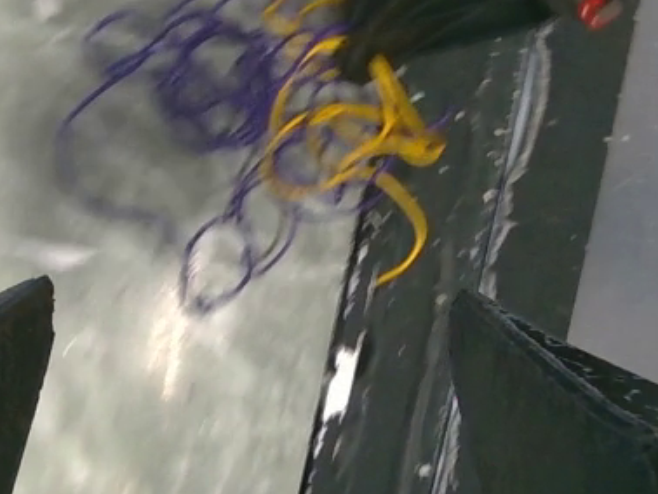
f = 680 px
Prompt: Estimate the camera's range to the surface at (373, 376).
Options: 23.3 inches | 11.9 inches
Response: 11.9 inches

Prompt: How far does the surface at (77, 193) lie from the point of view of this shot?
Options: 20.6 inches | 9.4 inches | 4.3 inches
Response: 9.4 inches

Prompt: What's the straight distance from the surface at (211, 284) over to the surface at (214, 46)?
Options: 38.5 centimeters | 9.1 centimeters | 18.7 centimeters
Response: 9.1 centimeters

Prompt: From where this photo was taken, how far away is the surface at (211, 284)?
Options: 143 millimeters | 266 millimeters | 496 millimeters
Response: 266 millimeters

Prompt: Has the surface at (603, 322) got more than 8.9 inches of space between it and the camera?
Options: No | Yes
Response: Yes

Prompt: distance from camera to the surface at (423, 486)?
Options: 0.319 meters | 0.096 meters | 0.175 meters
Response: 0.319 meters

